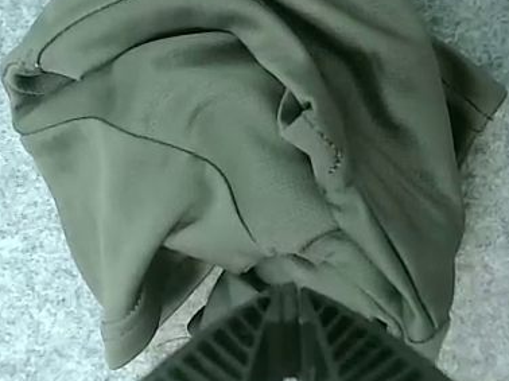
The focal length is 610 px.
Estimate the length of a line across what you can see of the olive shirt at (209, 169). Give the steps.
True size ~ 17.2 cm
Edges: (64, 227), (474, 64)
Size in the image = sqrt((474 - 64)**2 + (227 - 64)**2) = 441 px
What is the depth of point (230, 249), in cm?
18.6
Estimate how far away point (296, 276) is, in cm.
18.4
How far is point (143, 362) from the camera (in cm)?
25.9
